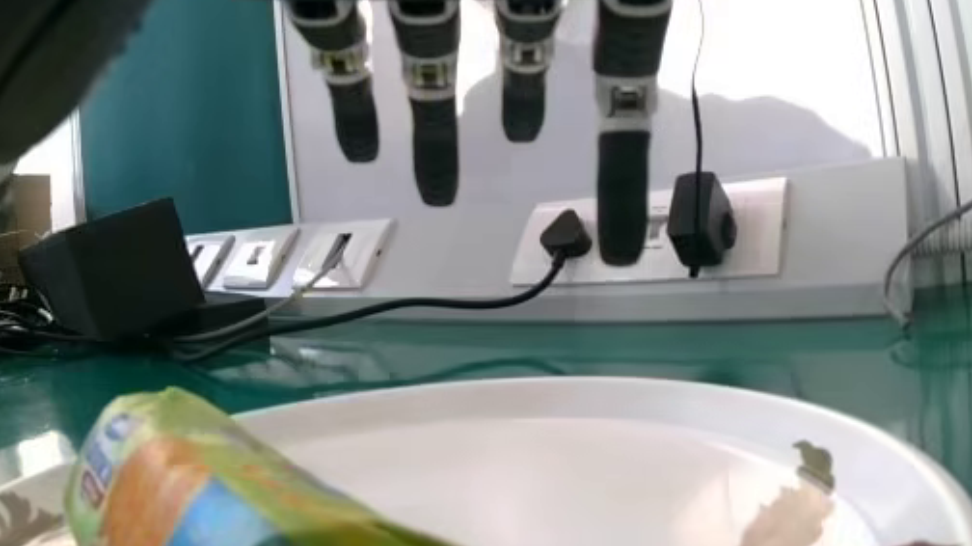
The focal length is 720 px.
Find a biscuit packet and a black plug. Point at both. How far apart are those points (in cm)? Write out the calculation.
Biscuit packet: at (216, 545), depth ~ 9.2 cm
Black plug: at (567, 240), depth ~ 57.8 cm
Gap across the image ~ 12.1 cm
Depth gap = 57.8 - 9.2 = 48.6 cm
Distance = sqrt(gap across the image**2 + depth gap**2) = sqrt(12.1**2 + 48.6**2) = 50.1 cm
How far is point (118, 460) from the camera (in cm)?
13.6
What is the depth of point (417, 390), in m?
0.31
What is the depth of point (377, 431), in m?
0.30
